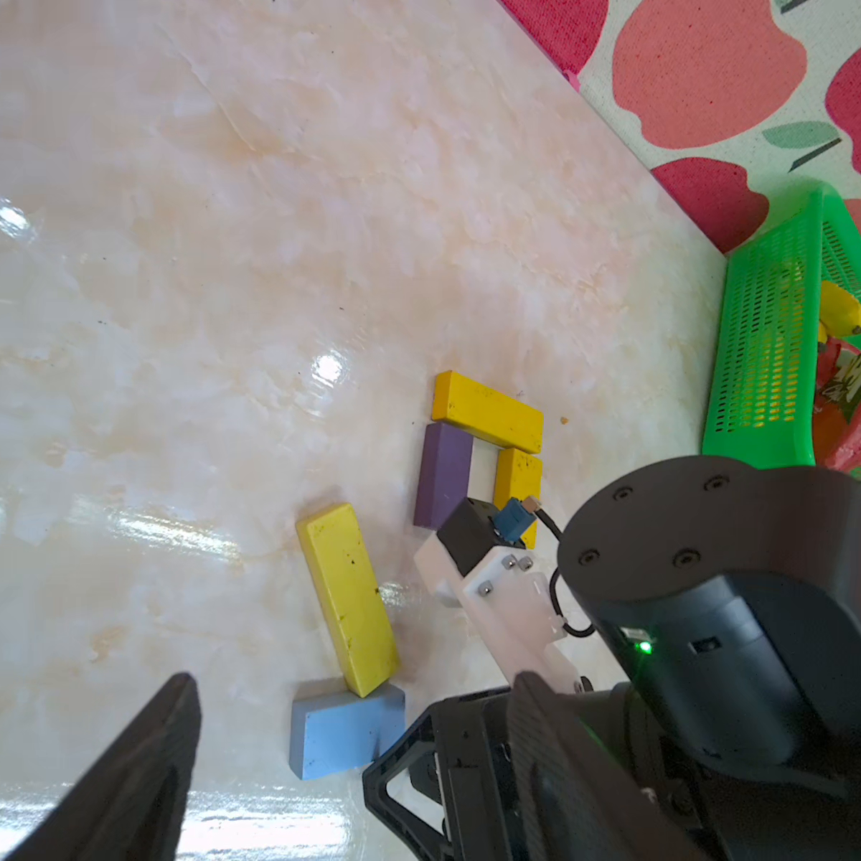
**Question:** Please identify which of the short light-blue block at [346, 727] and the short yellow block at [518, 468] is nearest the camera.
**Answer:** the short light-blue block

